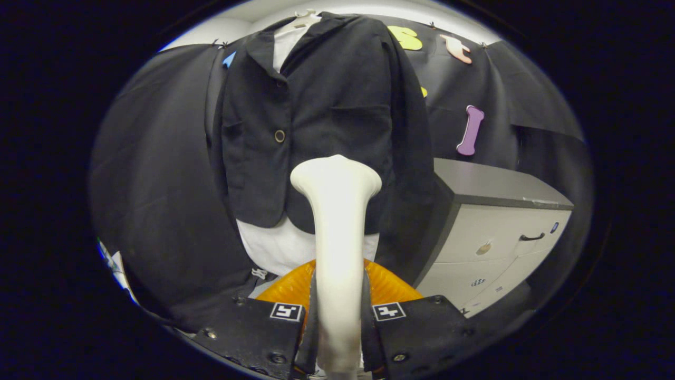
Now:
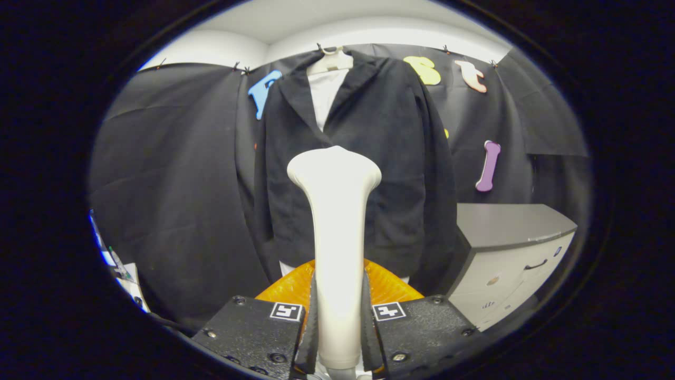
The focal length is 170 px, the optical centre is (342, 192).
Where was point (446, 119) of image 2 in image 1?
[424, 79]
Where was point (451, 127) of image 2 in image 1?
[429, 87]
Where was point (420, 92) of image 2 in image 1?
[388, 39]
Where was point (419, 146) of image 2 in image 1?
[383, 81]
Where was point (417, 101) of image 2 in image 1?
[384, 45]
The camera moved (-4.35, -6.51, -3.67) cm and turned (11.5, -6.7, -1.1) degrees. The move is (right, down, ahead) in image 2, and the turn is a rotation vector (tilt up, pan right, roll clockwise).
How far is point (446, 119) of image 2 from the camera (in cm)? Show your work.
Match in image 1: (424, 79)
Lens distortion: too large to triangulate
Depth ≈ 61.4 cm
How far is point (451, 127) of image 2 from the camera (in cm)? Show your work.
Match in image 1: (429, 87)
Lens distortion: too large to triangulate
Depth ≈ 61.9 cm
